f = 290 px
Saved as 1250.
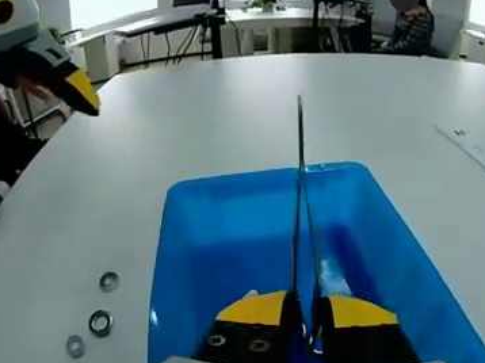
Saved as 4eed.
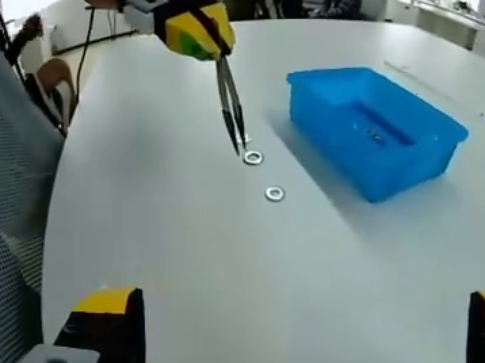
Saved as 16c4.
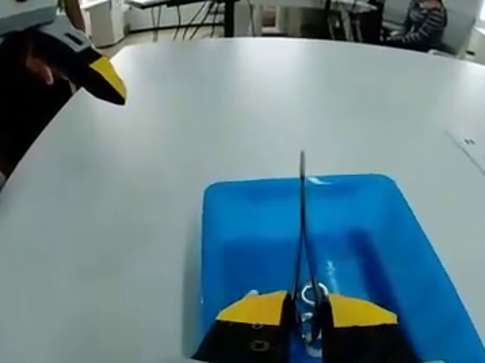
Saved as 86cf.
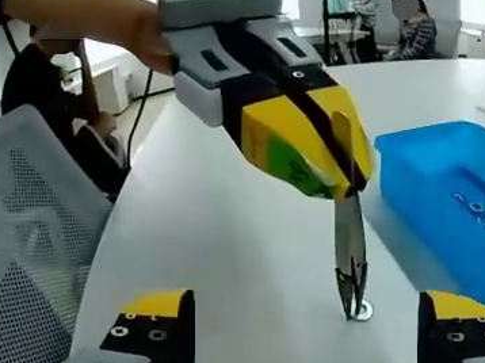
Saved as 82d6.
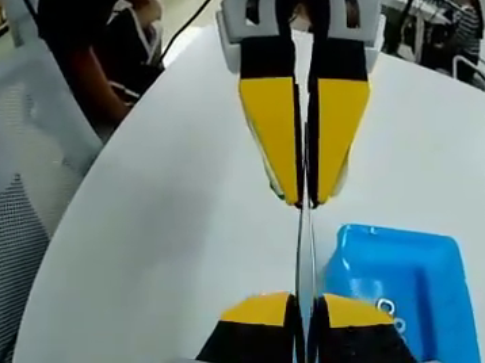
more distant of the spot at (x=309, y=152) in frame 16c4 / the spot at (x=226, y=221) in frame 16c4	the spot at (x=309, y=152) in frame 16c4
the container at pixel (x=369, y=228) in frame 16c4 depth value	7.4 inches
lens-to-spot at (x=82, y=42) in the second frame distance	140.8 inches
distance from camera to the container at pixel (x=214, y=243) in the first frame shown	7.4 inches
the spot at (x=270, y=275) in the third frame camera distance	7.2 inches
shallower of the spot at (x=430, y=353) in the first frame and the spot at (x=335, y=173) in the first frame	the spot at (x=430, y=353) in the first frame
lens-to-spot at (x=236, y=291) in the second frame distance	6.7 inches
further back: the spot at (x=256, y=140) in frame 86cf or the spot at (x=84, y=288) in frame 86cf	the spot at (x=84, y=288) in frame 86cf
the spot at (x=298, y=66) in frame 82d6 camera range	19.9 inches
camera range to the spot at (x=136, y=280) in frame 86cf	8.2 inches
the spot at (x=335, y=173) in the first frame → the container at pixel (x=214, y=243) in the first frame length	3.6 inches
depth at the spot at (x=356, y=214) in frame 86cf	4.0 inches
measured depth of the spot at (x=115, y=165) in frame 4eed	10.7 inches
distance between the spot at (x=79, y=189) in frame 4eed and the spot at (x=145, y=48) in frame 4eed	18.9 inches
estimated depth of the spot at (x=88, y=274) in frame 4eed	7.1 inches
